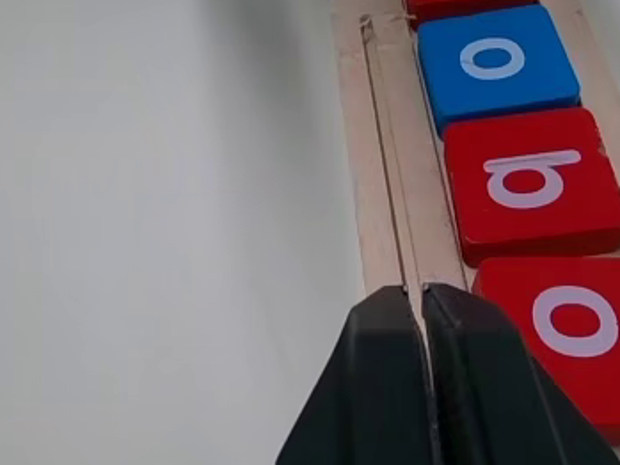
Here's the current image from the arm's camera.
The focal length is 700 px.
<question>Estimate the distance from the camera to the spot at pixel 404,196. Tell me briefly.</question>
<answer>It's roughly 0.144 m from the lens.</answer>
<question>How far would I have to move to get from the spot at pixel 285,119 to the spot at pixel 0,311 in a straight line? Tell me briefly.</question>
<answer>It comes to 0.077 m.</answer>
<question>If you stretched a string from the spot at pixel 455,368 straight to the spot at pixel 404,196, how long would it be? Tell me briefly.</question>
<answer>Roughly 0.076 m in a straight line.</answer>
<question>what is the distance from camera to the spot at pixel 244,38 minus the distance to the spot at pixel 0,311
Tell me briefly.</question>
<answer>0.038 m behind.</answer>
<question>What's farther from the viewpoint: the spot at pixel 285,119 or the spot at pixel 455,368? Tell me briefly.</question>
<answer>That's the spot at pixel 285,119.</answer>
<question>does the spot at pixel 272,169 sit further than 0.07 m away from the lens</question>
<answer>Yep.</answer>
